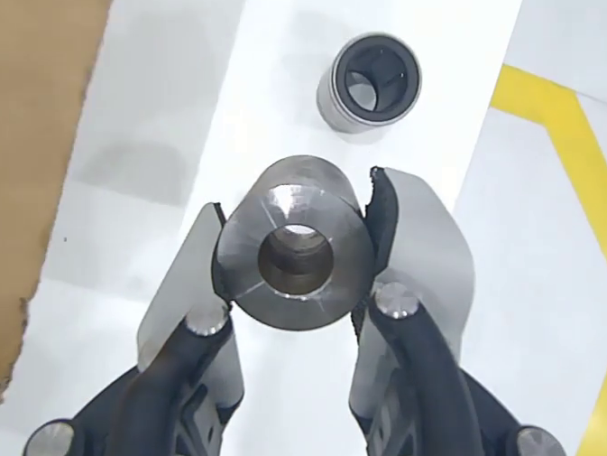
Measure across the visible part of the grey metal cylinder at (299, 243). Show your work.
Actual size ~ 3.6 cm
Opposite edges: (220, 270), (362, 222)
Size in pixels = sqrt((362 - 220)**2 + (270 - 222)**2) = 150 px
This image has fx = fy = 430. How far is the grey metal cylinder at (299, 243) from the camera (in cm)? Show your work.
Depth = focal length * actual size / size in pixels = 430 * 3.6 / 150 = 10.3 cm
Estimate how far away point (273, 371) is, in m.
0.325
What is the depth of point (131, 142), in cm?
30.1
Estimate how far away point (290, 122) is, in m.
0.308
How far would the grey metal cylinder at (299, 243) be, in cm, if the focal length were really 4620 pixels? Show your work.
Depth = focal length * actual size / size in pixels = 4620 * 3.6 / 150 = 110.9 cm
